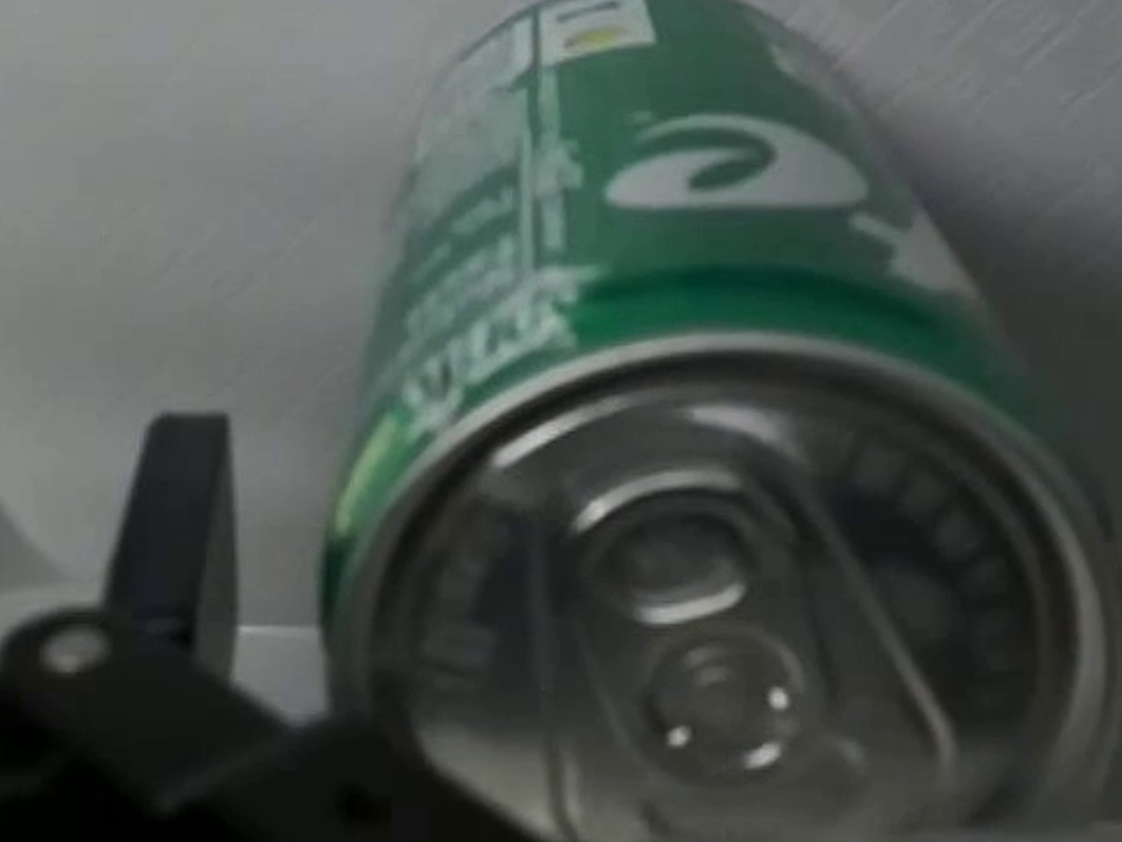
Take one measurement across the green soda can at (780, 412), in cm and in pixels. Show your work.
Real size ~ 4.6 cm
Endpoints: (358, 427), (1036, 403)
Size in pixels = sqrt((1036 - 358)**2 + (427 - 403)**2) = 678 px
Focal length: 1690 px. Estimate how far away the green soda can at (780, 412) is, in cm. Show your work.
Distance = focal length * real size / size in pixels = 1690 * 4.6 / 678 = 11.5 cm
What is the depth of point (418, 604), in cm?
11.7
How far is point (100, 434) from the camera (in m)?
0.23
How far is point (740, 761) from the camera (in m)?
0.12
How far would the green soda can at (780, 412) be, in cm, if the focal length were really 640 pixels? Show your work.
Distance = focal length * real size / size in pixels = 640 * 4.6 / 678 = 4.3 cm
